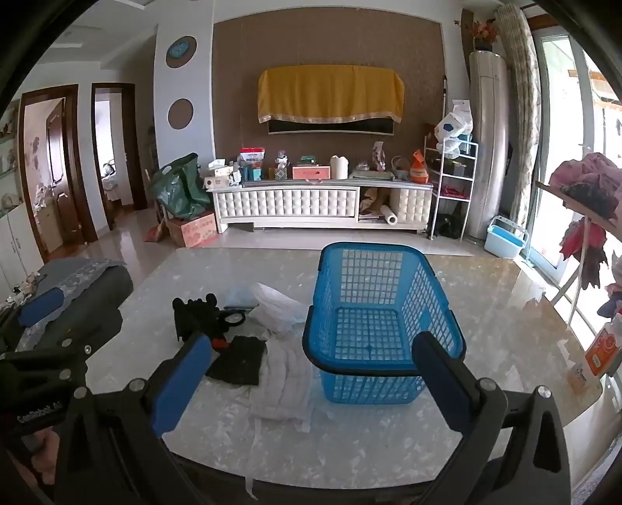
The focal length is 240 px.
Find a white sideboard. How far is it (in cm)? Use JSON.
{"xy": [266, 204], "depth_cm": 170.5}
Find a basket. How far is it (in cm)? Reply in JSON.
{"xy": [376, 295], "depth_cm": 42.6}
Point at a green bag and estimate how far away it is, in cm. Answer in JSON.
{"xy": [175, 185], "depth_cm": 140.0}
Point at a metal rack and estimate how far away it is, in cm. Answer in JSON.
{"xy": [471, 146], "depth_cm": 133.1}
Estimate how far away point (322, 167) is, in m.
1.548
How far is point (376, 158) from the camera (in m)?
1.588
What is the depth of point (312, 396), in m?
0.289
